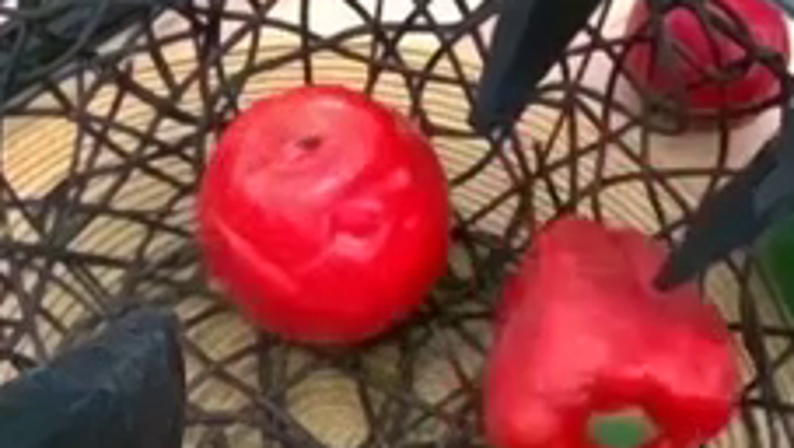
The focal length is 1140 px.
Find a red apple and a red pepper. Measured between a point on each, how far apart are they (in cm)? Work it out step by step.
Red apple: pixel (323, 215), depth: about 33.5 cm
Red pepper: pixel (603, 362), depth: about 31.5 cm
Offset in the image plane: about 8.9 cm
Depth offset = 33.5 - 31.5 = 2.0 cm
Total distance = sqrt(offset in the image plane^2 + depth offset^2) = sqrt(8.9^2 + 2.0^2) = 9.1 cm
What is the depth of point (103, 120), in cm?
37.4
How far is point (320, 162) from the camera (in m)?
0.34
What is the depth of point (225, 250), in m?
0.35
